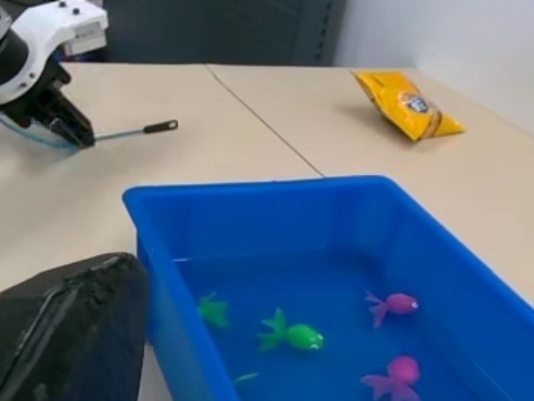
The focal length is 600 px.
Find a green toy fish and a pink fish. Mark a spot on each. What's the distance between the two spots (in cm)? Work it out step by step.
Green toy fish: pixel (218, 308), depth ≈ 36.1 cm
Pink fish: pixel (402, 377), depth ≈ 33.9 cm
Offset in the image plane ≈ 11.4 cm
Depth offset = 36.1 − 33.9 = 2.2 cm
Straight-line distance = √(offset in the image plane² + depth offset²) = √(11.4² + 2.2²) = 11.6 cm
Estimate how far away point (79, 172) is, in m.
0.506
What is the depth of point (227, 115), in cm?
66.8
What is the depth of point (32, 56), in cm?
45.9
